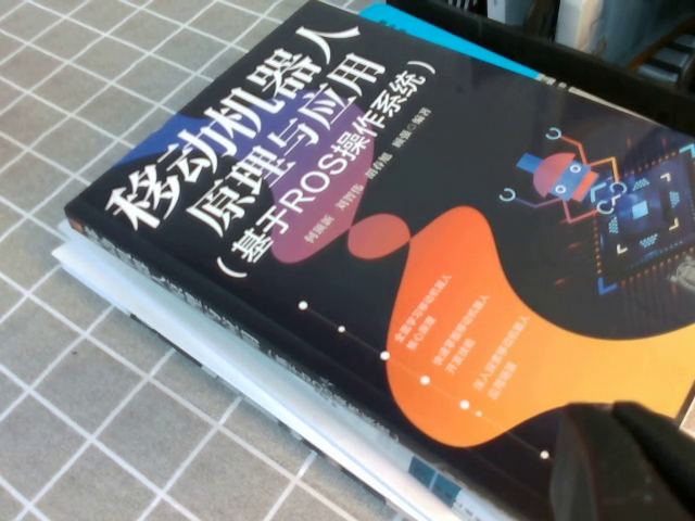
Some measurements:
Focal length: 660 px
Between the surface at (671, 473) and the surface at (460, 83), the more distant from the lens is the surface at (460, 83).
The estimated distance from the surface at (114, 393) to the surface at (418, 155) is 18.8 cm.
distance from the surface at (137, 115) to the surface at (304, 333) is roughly 27.1 cm
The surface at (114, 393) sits 32.7 cm from the camera.
